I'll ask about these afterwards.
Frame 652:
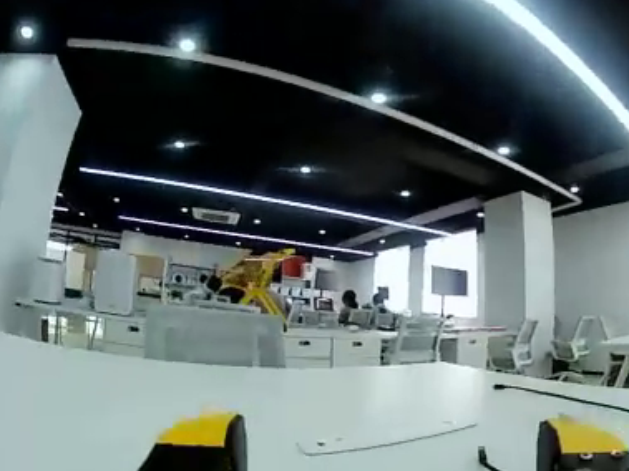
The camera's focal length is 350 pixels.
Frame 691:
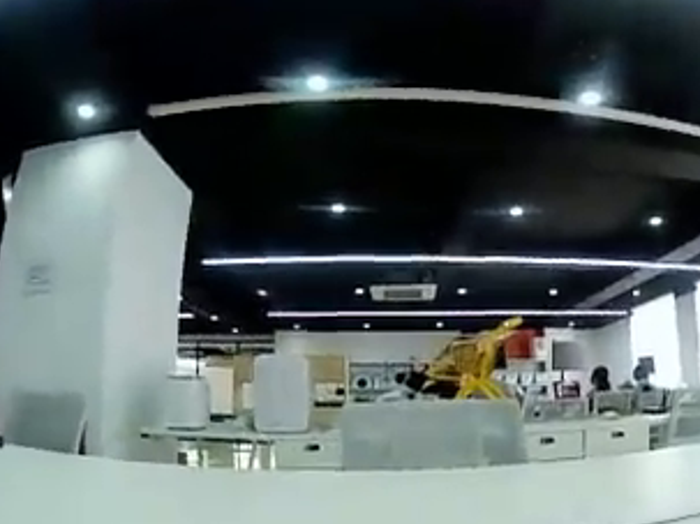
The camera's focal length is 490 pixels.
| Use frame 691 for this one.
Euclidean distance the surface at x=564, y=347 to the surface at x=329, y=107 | 3.88 m. |
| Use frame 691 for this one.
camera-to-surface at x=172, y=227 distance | 3.45 m. |
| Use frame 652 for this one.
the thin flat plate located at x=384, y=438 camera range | 0.44 m. |
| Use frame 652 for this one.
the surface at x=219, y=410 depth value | 0.54 m. |
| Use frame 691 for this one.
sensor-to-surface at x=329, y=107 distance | 3.31 m. |
